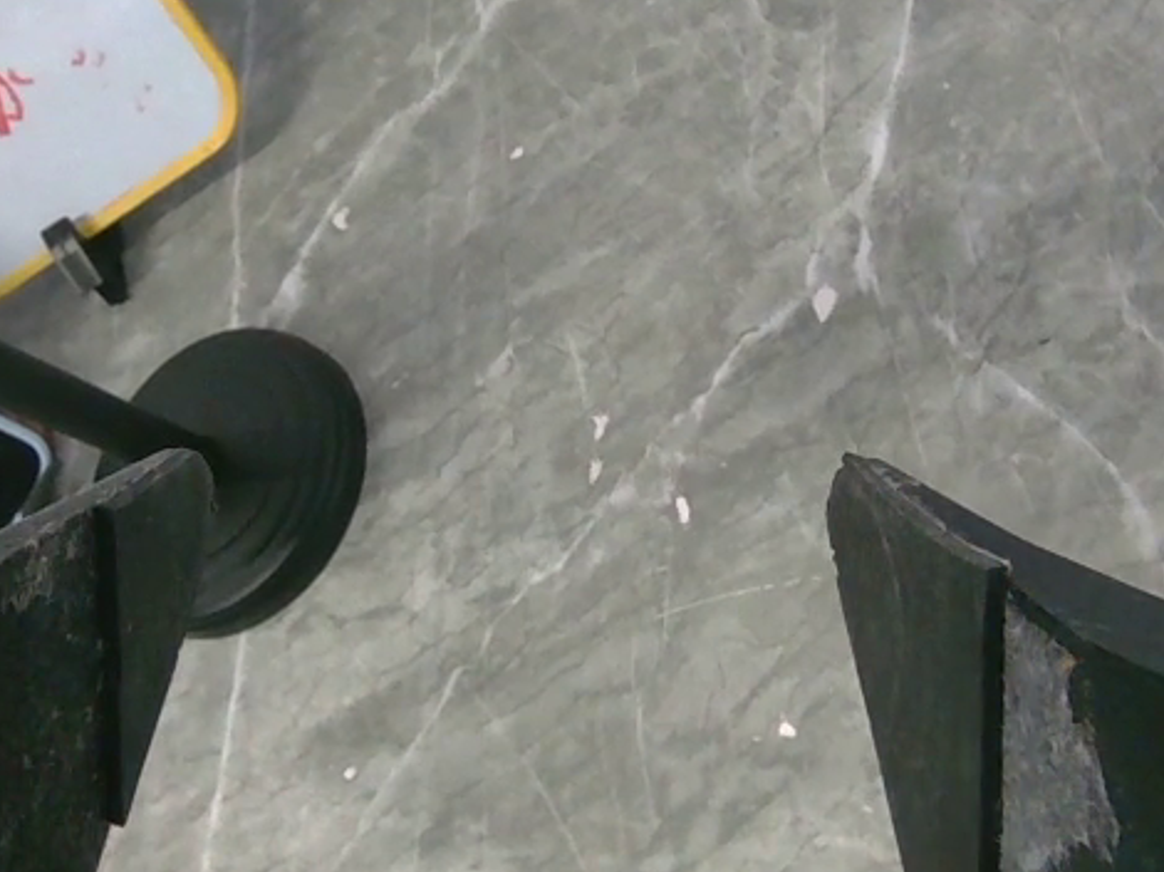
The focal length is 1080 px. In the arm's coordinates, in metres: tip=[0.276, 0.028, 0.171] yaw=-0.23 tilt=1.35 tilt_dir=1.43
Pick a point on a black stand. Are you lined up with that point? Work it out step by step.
Black stand: at (243, 402)
Spot straight below the gripper: (789, 681)
Error right in the picture ≈ -0.180 m
Error up in the picture ≈ 0.106 m
Picture right, in the arm's axes = (cos(yaw), sin(yaw)) = (cos(-0.23), sin(-0.23)) = (0.974, -0.228)
Picture up, in the arm's axes = (-sin(yaw), cos(yaw)) = (0.228, 0.974)
Move = error right × picture right + error up × picture up = -0.180 × (0.974, -0.228) + 0.106 × (0.228, 0.974) = (-0.151, 0.144) m
Target = tip + move = (0.276, 0.028) + (-0.151, 0.144) = (0.125, 0.172) m
Distance to move = √((-0.151)² + 0.144²) = 0.209 m
Lined up (within 0.02 m)? 0.209 ≥ 0.02, so no
